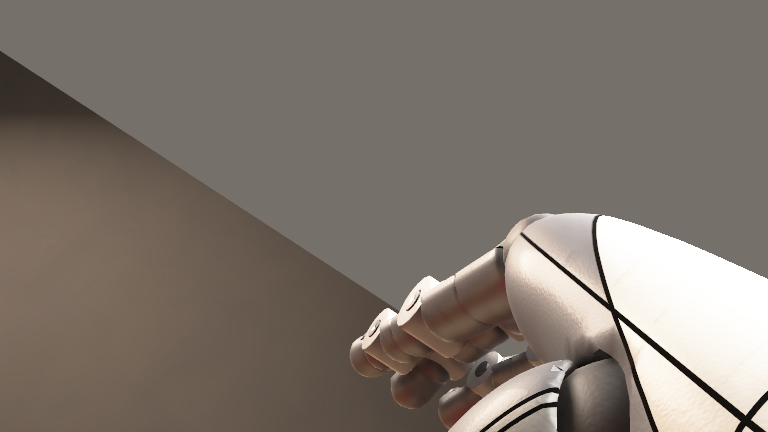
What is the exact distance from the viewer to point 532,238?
125mm

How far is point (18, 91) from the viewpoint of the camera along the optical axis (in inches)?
108.39

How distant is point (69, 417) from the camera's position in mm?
2412

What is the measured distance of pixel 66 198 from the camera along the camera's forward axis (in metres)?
2.657

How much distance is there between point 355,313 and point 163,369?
0.796 meters

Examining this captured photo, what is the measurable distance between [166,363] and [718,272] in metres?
2.674

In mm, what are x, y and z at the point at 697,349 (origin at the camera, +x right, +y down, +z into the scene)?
(35, 15, 72)

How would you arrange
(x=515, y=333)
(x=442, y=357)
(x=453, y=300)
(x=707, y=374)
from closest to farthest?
(x=707, y=374) < (x=453, y=300) < (x=515, y=333) < (x=442, y=357)

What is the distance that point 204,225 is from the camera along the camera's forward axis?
8.985ft

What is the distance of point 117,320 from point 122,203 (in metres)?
0.488

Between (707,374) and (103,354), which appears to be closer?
(707,374)

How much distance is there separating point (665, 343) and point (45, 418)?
2751 millimetres

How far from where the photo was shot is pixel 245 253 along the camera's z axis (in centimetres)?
273.7

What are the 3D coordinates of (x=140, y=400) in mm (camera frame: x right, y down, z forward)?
(-933, 707, 2480)

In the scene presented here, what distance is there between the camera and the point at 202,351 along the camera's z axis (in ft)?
8.467

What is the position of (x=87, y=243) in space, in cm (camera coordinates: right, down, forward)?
(-120.0, 11.1, 261.9)

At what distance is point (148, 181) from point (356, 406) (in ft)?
4.218

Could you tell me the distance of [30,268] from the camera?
2.545 metres

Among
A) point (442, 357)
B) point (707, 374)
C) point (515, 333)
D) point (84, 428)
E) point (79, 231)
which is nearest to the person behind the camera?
point (707, 374)

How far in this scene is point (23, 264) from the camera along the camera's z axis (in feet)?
8.348

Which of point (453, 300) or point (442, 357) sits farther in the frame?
point (442, 357)

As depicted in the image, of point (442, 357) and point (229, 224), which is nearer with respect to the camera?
point (442, 357)

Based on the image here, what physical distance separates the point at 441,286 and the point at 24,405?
2.690 m
